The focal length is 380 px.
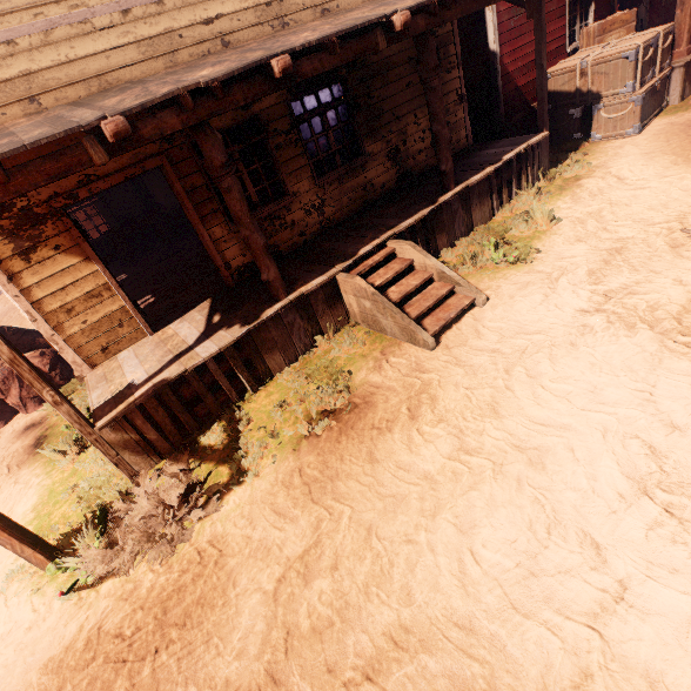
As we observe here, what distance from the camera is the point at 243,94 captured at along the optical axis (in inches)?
174

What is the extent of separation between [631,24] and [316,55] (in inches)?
441

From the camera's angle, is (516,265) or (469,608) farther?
(516,265)

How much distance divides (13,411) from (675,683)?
36.3 ft

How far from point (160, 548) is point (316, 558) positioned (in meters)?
1.62

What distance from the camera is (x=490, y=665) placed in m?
2.39

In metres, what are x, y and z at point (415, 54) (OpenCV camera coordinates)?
(1.45, -6.07, 8.10)

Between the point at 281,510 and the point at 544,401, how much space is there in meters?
2.96

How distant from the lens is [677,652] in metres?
2.20

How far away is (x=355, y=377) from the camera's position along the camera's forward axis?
17.2 ft

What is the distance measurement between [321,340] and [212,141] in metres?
3.14

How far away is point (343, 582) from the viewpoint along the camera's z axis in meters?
3.08

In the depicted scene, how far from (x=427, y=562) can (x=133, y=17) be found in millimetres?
7529

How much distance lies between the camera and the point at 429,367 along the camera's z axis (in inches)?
195

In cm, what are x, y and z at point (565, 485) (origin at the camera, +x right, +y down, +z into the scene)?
(184, 118, 316)

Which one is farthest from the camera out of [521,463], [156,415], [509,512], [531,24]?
[531,24]

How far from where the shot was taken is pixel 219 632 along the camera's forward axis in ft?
10.0

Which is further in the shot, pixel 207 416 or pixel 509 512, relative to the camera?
pixel 207 416

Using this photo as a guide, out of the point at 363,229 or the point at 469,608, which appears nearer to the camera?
the point at 469,608

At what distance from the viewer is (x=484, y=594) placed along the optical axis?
107 inches

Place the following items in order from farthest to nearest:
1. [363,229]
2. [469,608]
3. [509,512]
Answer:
[363,229], [509,512], [469,608]

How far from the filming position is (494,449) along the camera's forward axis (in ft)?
12.0

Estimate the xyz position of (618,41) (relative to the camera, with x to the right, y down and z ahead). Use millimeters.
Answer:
(6608, -7347, 9534)
